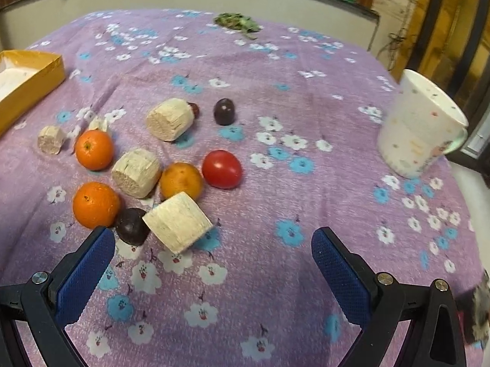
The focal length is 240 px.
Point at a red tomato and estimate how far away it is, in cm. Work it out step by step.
Pixel: (222, 169)
Endpoints: (201, 164), (243, 174)
Apparent size = sqrt((243 - 201)^2 + (174 - 164)^2) = 43 px
Physical size ≈ 3.3 cm
Distance = focal length * physical size / apparent size = 240 * 3.3 / 43 = 18.4 cm
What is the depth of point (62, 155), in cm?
19.9
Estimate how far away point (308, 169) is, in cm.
21.0
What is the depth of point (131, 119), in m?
0.24
